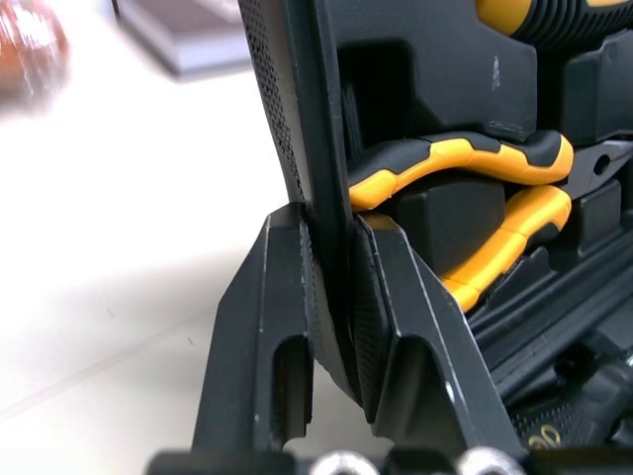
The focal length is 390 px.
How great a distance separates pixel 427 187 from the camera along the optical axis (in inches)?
3.64

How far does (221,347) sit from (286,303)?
0.012 metres

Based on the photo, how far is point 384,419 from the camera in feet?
0.222

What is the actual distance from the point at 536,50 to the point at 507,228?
0.050 meters

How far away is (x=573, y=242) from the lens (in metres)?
0.137

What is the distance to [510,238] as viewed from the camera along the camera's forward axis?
112mm

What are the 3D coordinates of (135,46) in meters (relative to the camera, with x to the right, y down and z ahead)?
(-0.200, -0.210, 0.424)

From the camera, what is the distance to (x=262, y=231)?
2.93 inches

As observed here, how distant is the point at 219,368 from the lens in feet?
0.185

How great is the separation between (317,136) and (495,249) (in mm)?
69

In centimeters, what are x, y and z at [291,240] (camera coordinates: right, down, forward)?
(-0.5, 0.1, 7.0)

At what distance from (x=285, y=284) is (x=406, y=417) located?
3.0cm

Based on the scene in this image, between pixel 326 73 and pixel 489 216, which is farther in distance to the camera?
pixel 489 216

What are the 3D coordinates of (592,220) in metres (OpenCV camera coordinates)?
(0.098, -0.006, 0.137)

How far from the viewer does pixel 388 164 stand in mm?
83

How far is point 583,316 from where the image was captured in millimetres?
131

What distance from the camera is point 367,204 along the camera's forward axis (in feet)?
0.265

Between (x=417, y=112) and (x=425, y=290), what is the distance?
0.142 ft

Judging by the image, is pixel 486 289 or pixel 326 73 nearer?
pixel 326 73

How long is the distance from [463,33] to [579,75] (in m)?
0.052

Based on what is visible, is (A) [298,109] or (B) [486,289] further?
(B) [486,289]
